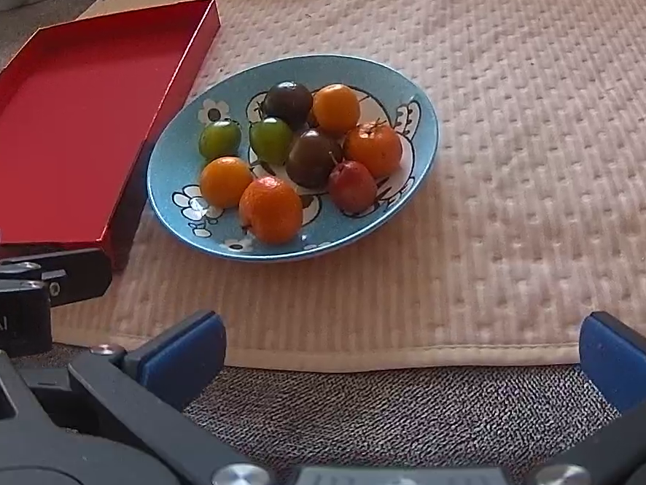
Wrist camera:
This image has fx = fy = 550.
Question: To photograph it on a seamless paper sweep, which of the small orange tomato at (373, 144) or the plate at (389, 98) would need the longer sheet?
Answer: the plate

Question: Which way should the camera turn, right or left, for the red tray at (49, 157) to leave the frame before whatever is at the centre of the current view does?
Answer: right

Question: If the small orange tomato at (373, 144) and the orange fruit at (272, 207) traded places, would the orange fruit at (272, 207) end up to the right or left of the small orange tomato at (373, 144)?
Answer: right

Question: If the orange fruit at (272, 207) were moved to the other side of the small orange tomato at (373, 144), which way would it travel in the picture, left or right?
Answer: right

